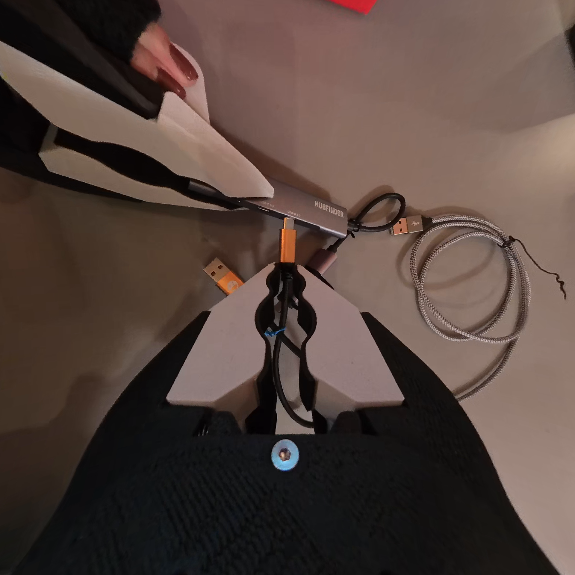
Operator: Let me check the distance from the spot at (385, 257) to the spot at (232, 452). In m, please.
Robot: 0.182
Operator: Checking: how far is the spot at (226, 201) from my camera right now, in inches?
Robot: 5.2
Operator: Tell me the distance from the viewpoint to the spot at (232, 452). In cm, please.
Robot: 5.0
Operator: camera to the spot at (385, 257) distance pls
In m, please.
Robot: 0.196
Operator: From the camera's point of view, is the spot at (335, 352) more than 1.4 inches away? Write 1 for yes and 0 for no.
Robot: 1
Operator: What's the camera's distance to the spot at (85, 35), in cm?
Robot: 7.5
